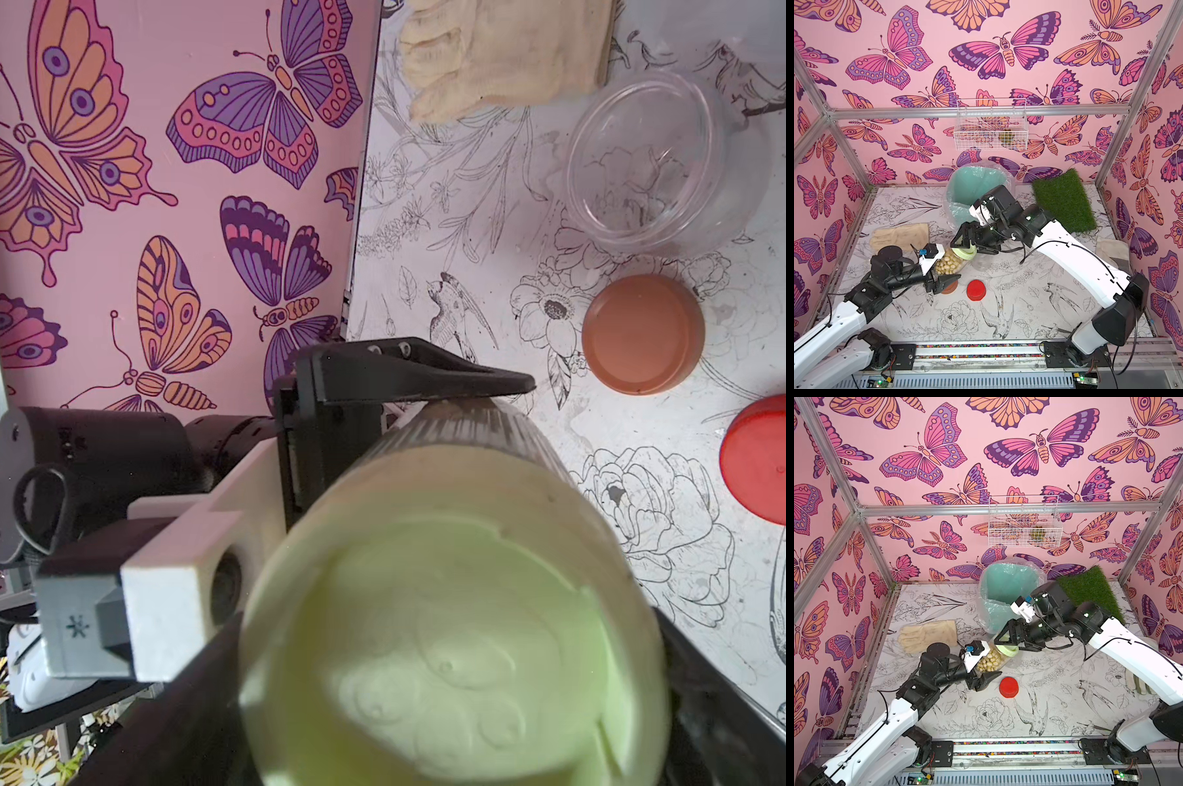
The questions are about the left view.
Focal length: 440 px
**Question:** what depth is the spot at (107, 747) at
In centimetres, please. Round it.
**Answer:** around 7 centimetres

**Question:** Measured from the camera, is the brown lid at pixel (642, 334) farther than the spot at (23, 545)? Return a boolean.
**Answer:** true

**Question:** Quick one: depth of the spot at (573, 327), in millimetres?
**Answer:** around 361 millimetres

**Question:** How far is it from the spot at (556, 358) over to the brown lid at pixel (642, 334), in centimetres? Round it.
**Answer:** around 9 centimetres

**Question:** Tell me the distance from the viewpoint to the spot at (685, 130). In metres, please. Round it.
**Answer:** around 0.19 metres

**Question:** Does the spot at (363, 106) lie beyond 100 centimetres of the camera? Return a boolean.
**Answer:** false

